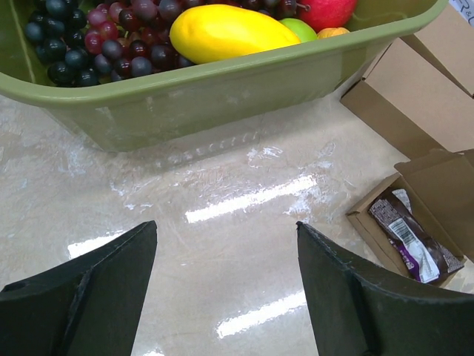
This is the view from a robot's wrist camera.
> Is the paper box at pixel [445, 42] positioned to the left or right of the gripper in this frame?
right
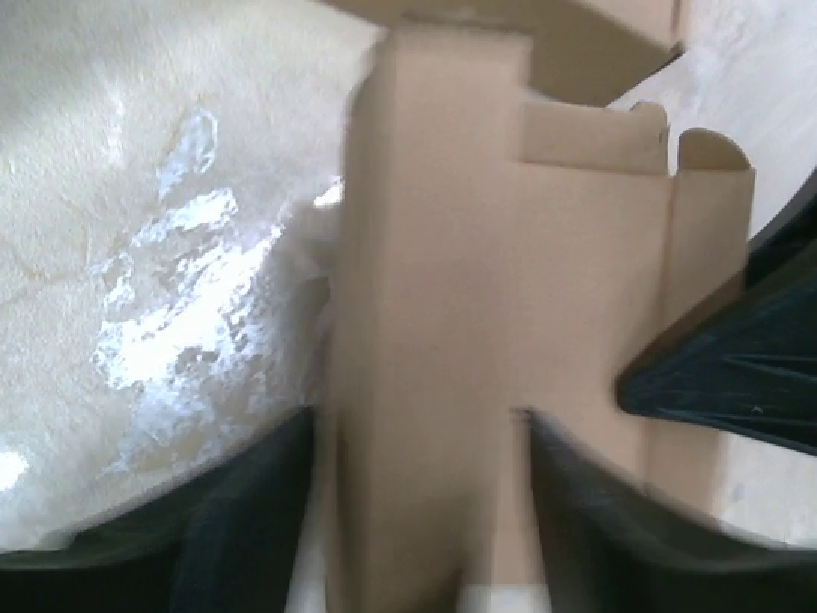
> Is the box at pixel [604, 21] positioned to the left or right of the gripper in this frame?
right
